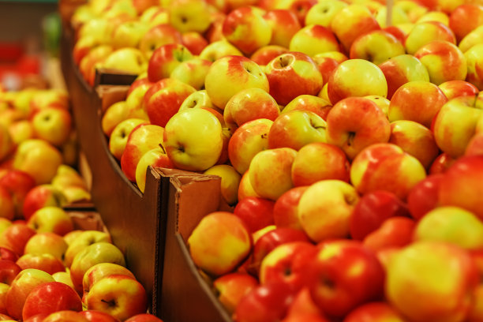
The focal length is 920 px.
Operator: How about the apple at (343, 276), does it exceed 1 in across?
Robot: Yes.
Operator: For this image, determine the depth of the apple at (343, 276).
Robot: Approximately 87.7 cm.
